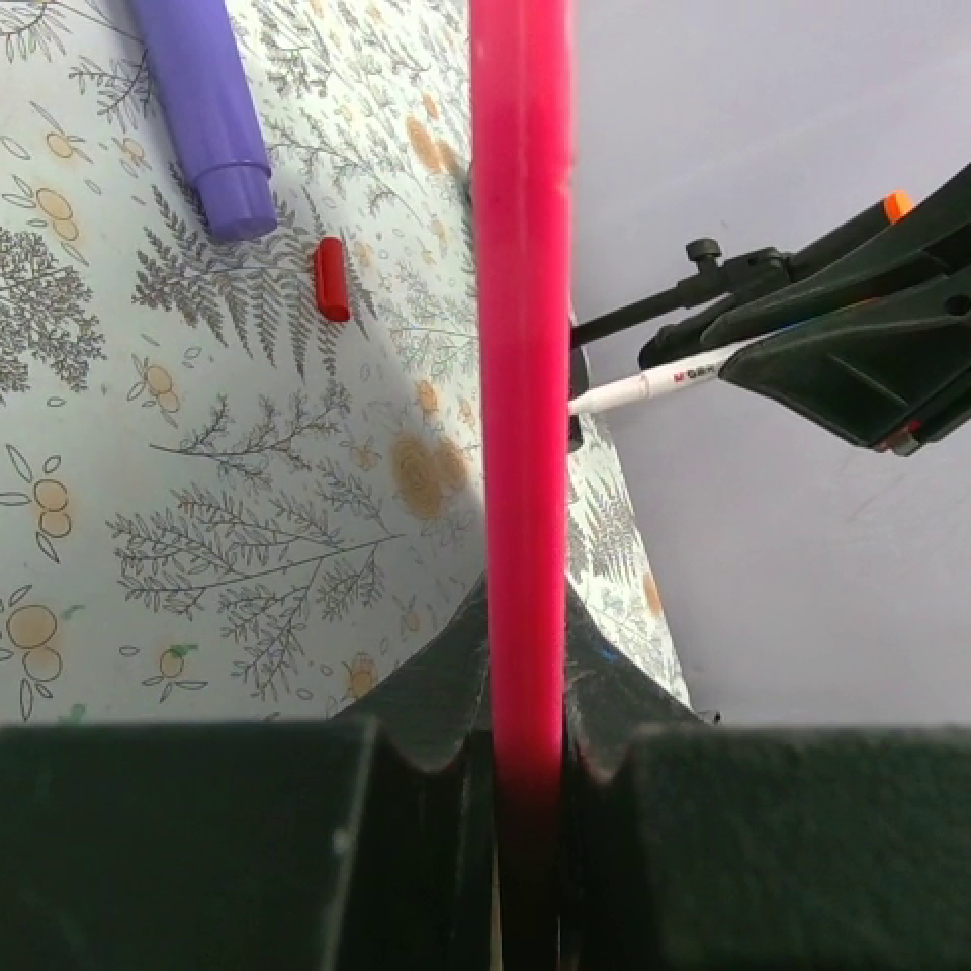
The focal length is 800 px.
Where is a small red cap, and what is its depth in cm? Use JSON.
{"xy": [330, 257], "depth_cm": 36.7}
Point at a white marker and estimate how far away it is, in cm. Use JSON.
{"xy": [698, 369], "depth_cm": 27.9}
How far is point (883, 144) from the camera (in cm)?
69.6
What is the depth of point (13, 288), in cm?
22.1
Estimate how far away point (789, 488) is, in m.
0.732
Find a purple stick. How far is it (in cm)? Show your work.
Pixel: (191, 41)
Edges: (167, 126), (251, 102)
Apparent size = sqrt((251 - 167)**2 + (126 - 102)**2) = 87 px
True size ~ 3.2 cm
Depth = focal length * true size / apparent size = 800 * 3.2 / 87 = 29.4 cm
